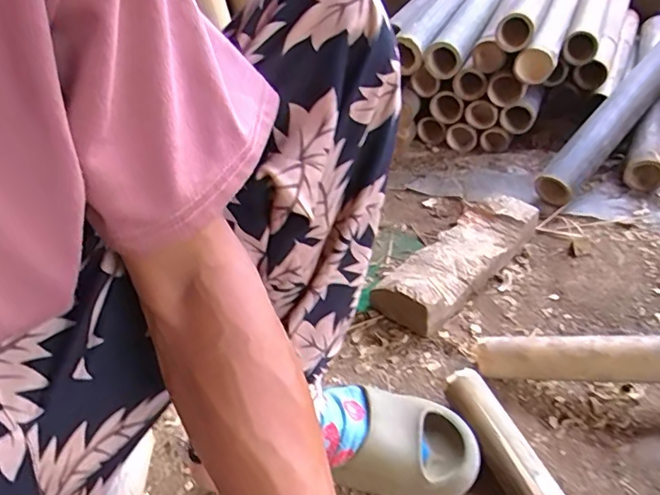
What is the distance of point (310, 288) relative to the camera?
419 millimetres

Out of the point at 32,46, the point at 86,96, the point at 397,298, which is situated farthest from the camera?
the point at 397,298

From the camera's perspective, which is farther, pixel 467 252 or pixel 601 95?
pixel 601 95

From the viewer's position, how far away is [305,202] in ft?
1.139

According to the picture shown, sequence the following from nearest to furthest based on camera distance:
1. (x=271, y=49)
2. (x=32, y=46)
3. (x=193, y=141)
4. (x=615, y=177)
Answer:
(x=32, y=46) → (x=193, y=141) → (x=271, y=49) → (x=615, y=177)

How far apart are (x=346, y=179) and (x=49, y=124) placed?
22.0 cm

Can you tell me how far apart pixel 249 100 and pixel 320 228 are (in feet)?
0.397

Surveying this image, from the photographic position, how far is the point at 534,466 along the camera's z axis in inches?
19.08

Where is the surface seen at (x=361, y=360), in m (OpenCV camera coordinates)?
(0.040, 0.143, 0.664)

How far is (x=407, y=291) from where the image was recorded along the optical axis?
0.665 m

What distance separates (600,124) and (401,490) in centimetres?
70.7

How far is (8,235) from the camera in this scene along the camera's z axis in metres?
0.227

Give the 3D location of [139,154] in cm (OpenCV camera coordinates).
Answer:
(-8.9, -4.4, 24.8)

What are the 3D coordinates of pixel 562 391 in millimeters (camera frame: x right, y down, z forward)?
(267, 165, 596)

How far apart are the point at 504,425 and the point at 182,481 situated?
339 mm

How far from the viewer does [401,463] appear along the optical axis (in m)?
0.497

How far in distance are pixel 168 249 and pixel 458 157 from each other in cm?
83.0

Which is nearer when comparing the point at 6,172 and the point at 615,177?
the point at 6,172

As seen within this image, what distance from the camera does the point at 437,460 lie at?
519 mm

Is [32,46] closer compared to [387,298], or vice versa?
[32,46]

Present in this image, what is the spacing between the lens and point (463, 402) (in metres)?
0.555

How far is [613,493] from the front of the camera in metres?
0.491

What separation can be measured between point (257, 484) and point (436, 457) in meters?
0.295
